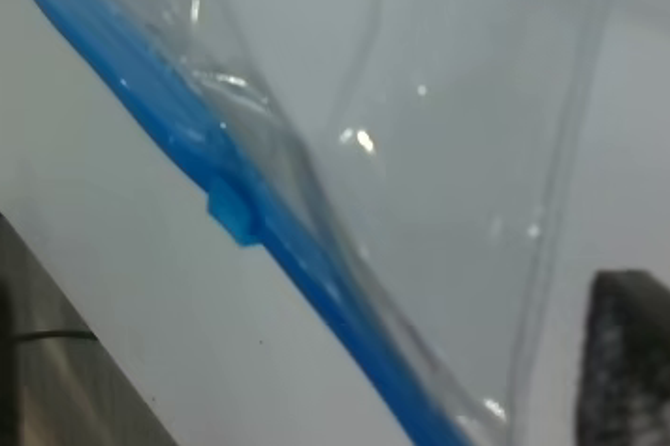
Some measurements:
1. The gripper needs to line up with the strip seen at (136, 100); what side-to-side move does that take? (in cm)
left: 3.6
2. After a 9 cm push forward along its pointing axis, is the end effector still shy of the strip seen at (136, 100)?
Yes.
